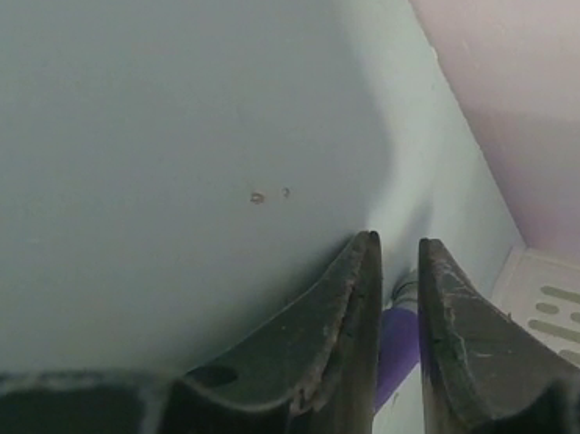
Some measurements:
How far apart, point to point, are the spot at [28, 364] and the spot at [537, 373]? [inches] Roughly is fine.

2 in

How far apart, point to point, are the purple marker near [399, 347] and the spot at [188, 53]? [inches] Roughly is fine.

4 in

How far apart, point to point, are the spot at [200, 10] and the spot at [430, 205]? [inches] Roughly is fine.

5 in

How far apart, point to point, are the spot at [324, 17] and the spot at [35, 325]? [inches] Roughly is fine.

3 in

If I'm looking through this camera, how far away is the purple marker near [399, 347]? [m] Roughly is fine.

0.15 m

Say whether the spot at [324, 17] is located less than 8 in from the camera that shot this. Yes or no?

Yes

